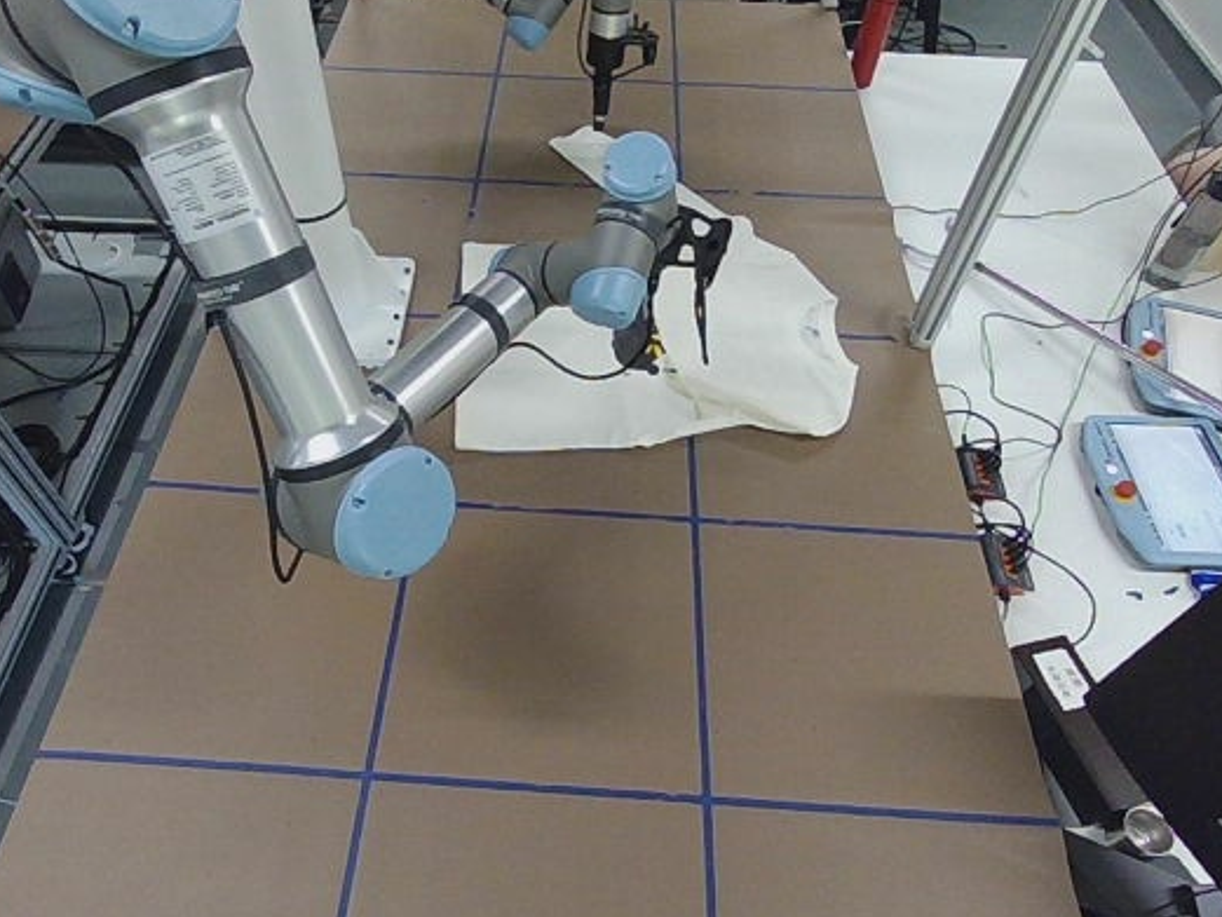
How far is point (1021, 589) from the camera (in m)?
1.286
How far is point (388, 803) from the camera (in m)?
1.003
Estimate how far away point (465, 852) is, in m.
0.973
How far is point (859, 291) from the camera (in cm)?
152.5
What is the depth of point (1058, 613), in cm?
126.9
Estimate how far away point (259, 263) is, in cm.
64.0
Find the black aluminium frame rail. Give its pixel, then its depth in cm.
(120, 345), 244.8 cm
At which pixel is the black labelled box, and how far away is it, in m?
(1091, 772), 1.073 m
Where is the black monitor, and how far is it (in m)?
(1192, 723), 0.877 m
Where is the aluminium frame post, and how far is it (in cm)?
(1070, 22), 102.3 cm
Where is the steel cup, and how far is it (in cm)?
(1143, 826), 106.6 cm
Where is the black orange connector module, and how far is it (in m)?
(981, 470), 1.379 m
